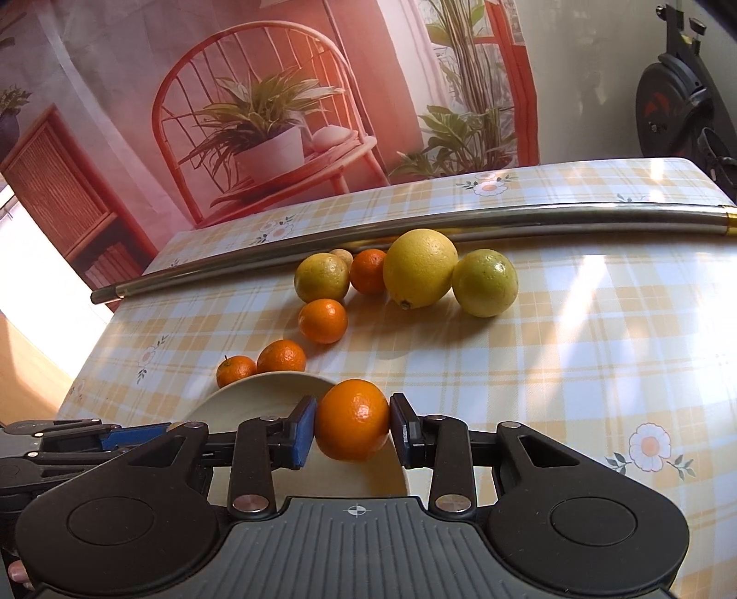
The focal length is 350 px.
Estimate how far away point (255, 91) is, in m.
0.521
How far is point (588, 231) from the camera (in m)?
0.237
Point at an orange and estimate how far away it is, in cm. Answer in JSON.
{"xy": [353, 426], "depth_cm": 11.8}
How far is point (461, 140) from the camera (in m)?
0.725
